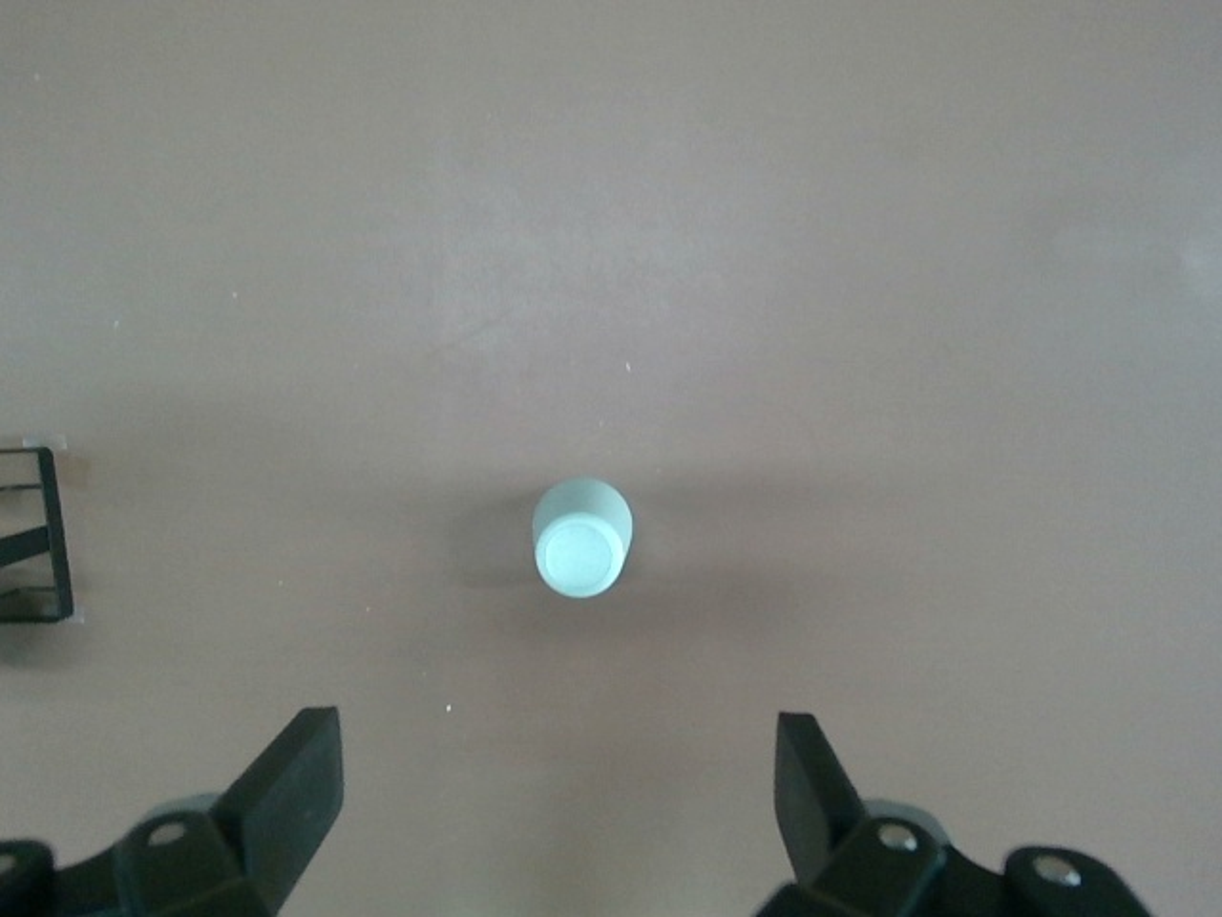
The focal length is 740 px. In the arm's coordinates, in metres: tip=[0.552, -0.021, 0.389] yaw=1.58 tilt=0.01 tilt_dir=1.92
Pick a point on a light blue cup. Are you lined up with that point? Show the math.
Light blue cup: pixel (583, 516)
Spot straight below the gripper: (589, 490)
Error right in the image ≈ -0.004 m
Error up in the image ≈ -0.010 m
Image right, in the arm's axes = (cos(yaw), sin(yaw)) = (cos(1.58), sin(1.58)) = (-0.009, 1.000)
Image up, in the arm's axes = (-sin(yaw), cos(yaw)) = (-1.000, -0.009)
Move = error right × image right + error up × image up = -0.004 × (-0.009, 1.000) + (-0.010) × (-1.000, -0.009) = (0.010, -0.004) m
New position = tip + move = (0.552, -0.021) + (0.010, -0.004) = (0.562, -0.025) m
Length of the move = √(0.010² + (-0.004)²) = 0.011 m
Lined up (within 0.02 m)? 0.011 < 0.02, so yes
